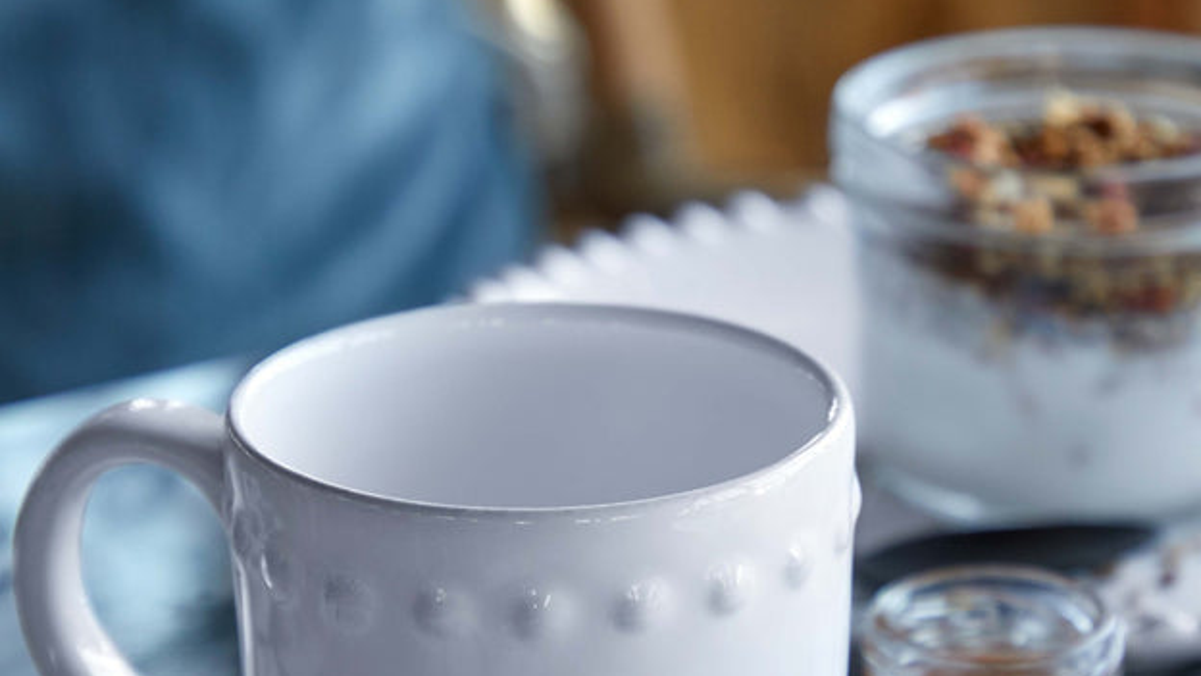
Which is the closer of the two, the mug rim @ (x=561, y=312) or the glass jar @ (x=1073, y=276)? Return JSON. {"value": "mug rim"}
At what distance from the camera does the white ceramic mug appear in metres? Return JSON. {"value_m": 0.461}
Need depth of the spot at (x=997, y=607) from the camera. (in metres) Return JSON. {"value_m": 0.591}
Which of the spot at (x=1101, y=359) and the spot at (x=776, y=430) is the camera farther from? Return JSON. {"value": "spot at (x=1101, y=359)"}
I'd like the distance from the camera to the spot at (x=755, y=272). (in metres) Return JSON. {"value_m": 0.784}
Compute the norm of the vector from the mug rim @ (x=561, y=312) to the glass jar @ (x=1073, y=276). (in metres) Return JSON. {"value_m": 0.181}
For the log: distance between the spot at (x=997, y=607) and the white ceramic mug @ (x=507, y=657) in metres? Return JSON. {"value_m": 0.149}
